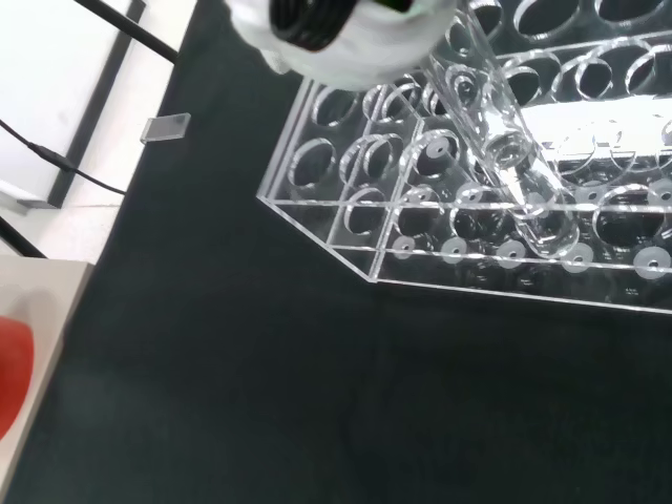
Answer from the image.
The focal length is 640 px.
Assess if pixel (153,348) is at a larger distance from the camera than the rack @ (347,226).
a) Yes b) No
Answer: a)
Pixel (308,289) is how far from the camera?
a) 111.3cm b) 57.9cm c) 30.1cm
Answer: c)
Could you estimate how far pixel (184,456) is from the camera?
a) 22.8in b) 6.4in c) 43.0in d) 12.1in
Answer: d)
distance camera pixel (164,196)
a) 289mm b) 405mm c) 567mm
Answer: b)
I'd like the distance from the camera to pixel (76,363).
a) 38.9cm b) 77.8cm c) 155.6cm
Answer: a)
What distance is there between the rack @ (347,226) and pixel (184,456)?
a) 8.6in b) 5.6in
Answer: b)
